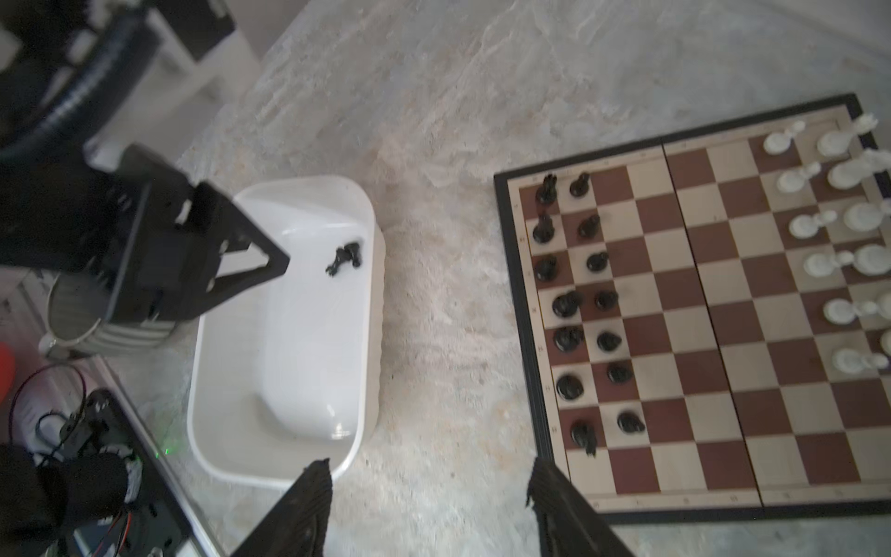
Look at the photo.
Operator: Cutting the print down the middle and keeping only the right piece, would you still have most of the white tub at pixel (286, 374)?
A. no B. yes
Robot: A
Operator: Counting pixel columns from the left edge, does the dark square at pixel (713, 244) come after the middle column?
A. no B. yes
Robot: B
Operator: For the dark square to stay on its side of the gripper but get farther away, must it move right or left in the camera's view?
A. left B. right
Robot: B
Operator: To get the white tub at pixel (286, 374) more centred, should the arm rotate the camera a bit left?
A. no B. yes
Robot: B
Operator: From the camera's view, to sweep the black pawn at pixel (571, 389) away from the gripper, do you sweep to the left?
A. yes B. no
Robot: B
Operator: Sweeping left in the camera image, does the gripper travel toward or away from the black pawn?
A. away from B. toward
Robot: A
